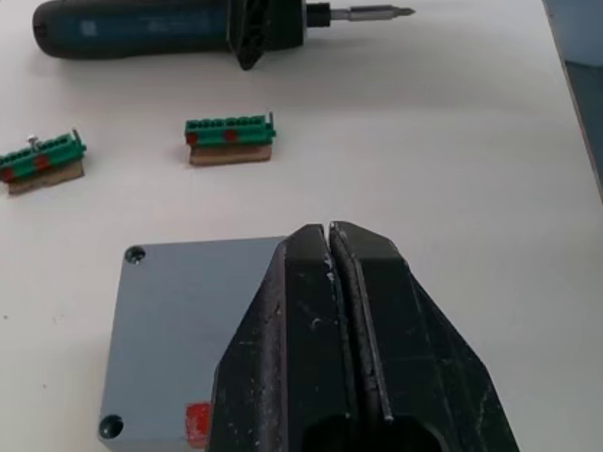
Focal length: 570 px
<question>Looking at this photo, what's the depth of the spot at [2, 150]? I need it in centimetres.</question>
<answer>Its depth is about 32.5 centimetres.</answer>
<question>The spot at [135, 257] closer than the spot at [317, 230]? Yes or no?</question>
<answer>No.</answer>
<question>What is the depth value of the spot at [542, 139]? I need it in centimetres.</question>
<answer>Estimated at 31.5 centimetres.</answer>
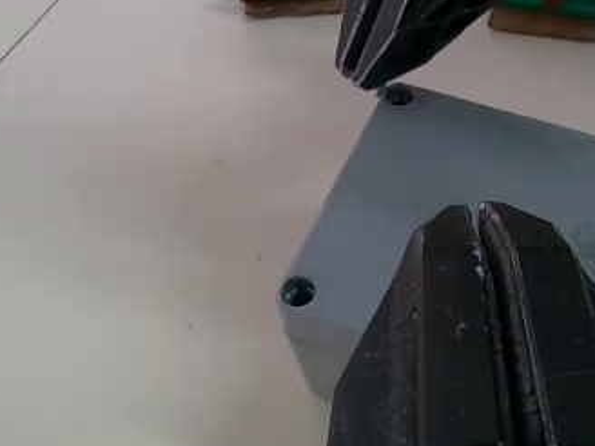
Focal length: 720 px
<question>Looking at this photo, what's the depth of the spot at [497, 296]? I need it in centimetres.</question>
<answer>Its depth is about 7.1 centimetres.</answer>
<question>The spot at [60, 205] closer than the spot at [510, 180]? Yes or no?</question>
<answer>No.</answer>
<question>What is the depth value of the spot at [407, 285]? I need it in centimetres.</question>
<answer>Estimated at 7.4 centimetres.</answer>
